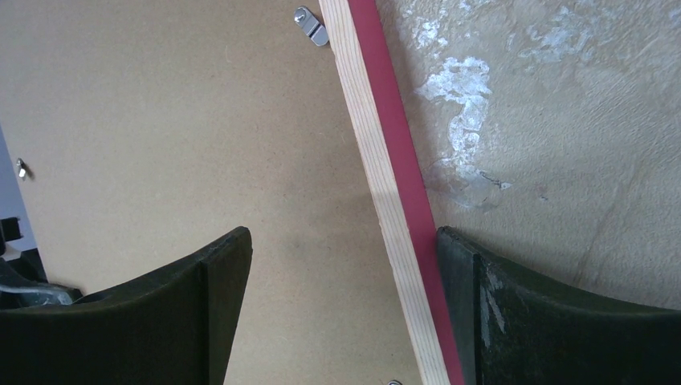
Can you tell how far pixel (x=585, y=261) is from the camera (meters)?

About 0.117 m.

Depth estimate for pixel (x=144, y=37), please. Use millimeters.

The depth is 217 mm.

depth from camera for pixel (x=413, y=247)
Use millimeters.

Approximately 138 mm.

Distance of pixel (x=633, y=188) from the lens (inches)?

About 4.1 in from the camera.

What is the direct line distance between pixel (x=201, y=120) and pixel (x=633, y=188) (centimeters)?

Best guess: 20.7 cm.

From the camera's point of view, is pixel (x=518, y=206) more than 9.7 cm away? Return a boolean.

true

